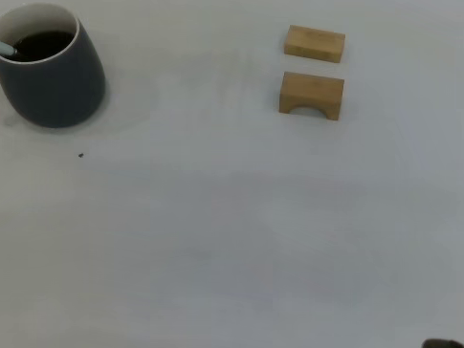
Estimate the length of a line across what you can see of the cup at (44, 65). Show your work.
Physical span ~ 8.8 cm
Endpoints: (0, 81), (94, 48)
Span in the image = sqrt((94 - 0)**2 + (81 - 48)**2) = 100 px
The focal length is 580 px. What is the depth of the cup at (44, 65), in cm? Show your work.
Depth = focal length * physical span / span in the image = 580 * 8.8 / 100 = 51.0 cm
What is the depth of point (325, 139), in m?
0.570
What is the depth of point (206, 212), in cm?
52.7
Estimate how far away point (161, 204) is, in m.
0.530
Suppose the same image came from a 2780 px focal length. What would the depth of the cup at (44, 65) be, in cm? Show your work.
Depth = focal length * physical span / span in the image = 2780 * 8.8 / 100 = 244.6 cm
